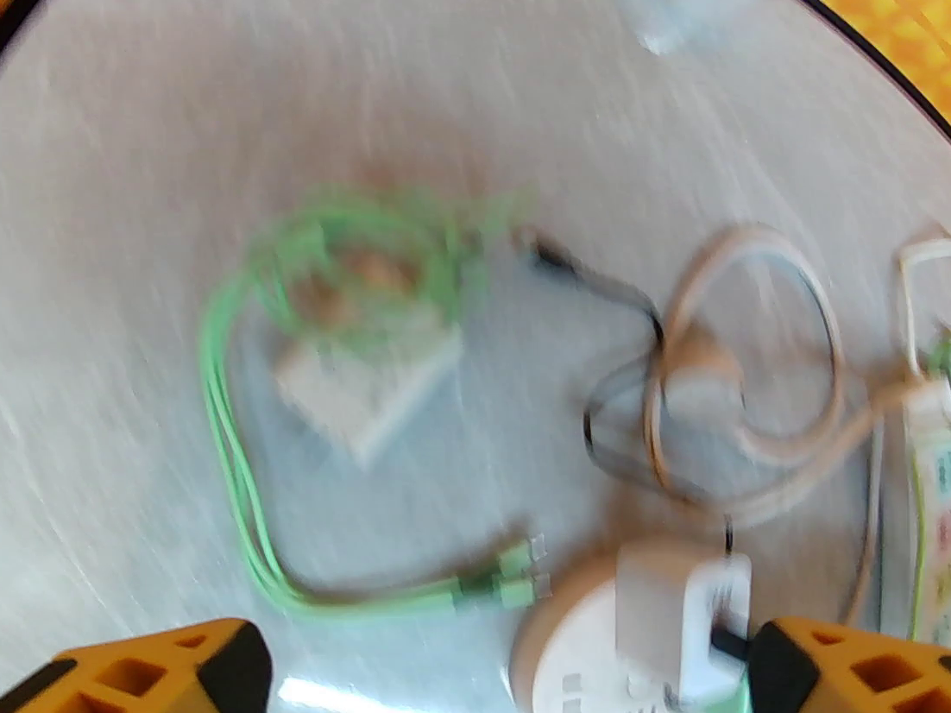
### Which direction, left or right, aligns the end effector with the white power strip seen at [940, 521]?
right

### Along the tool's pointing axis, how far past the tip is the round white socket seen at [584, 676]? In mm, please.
69 mm

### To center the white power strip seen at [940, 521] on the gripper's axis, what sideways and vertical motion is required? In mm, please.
right by 308 mm / down by 139 mm

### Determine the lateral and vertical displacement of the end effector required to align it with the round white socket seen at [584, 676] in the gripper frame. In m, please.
right by 0.047 m / down by 0.135 m

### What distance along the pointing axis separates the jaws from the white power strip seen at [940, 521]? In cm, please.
12.6 cm

